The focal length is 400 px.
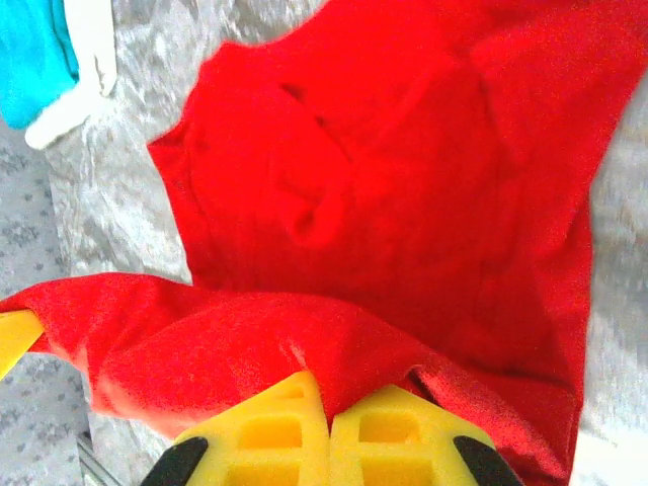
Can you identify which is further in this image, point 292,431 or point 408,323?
point 408,323

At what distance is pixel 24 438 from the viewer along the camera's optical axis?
638mm

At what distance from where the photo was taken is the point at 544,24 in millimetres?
156

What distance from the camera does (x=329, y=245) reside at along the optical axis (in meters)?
0.226

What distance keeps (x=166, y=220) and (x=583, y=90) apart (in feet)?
1.116

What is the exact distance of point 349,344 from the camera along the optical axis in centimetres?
8.9

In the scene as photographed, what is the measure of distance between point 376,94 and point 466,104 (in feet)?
0.166

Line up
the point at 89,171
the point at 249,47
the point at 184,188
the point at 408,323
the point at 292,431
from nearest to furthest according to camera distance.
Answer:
the point at 292,431
the point at 408,323
the point at 249,47
the point at 184,188
the point at 89,171

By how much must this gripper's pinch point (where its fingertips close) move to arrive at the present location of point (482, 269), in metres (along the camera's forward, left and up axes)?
(0.092, -0.073, 0.023)

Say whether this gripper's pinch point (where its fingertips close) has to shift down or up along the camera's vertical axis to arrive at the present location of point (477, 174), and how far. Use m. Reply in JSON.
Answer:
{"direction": "up", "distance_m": 0.067}

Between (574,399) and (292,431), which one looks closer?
(292,431)

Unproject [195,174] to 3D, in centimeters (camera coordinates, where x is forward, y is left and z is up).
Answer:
(32.0, 10.5, 5.6)

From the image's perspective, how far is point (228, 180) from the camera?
0.973ft

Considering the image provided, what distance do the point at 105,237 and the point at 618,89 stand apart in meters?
0.506

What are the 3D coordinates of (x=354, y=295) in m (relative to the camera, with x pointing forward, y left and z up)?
(0.224, -0.017, -0.029)

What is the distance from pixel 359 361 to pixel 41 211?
0.746 meters

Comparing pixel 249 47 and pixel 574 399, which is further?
pixel 249 47

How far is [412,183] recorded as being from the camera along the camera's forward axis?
7.68 inches

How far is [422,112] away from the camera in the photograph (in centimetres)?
18.7

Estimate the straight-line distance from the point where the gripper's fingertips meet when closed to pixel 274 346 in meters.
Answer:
0.036

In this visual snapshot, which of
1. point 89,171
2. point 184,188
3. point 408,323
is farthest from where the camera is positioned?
point 89,171

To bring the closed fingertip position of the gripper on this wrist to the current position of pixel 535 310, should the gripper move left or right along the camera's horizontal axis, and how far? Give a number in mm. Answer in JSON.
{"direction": "right", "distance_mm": 90}

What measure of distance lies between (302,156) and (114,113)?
28.3 cm

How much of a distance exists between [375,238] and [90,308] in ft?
0.516

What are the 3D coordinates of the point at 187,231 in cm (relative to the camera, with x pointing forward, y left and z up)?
(33.1, 11.5, 1.0)

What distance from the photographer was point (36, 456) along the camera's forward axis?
651 millimetres

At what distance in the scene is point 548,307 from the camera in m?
0.167
